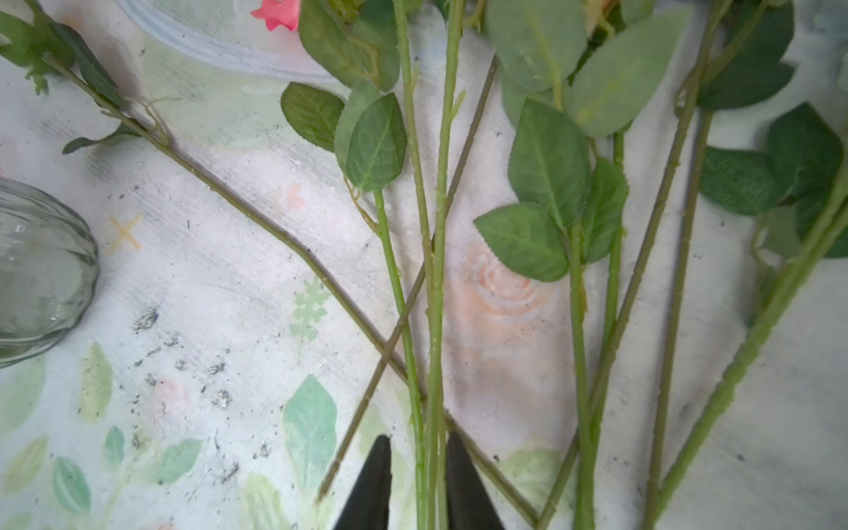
What forward distance along the approach axis separates the fingertips from the thick green stem at (440, 277)? A rough figure will do.
78 mm.
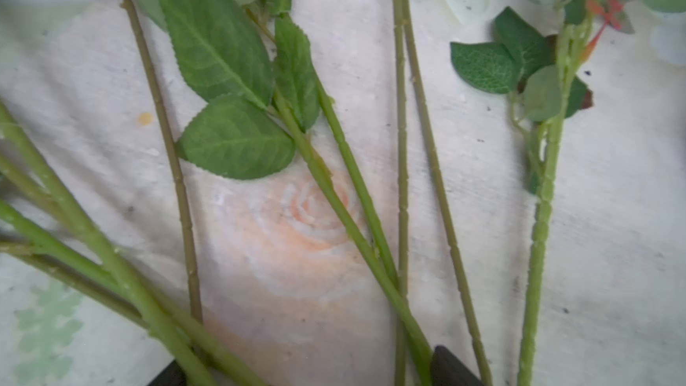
What forward distance along the approach axis separates the fingertips from the green stem at (429, 141)? A rough figure will do.
73 mm.
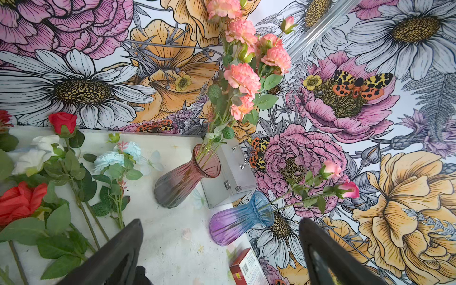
What forward distance along the approach axis separates the fingertips from the pale blue bloom at (111, 157)? A rough figure will do.
290 mm.
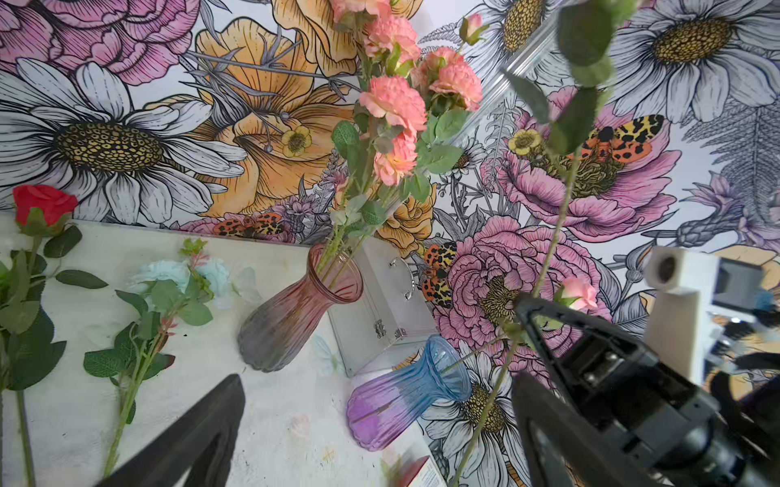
What forward distance along the approach axis separates the fingertips from the pink-grey vase at (277, 328)? A rough figure will do.
250 mm.
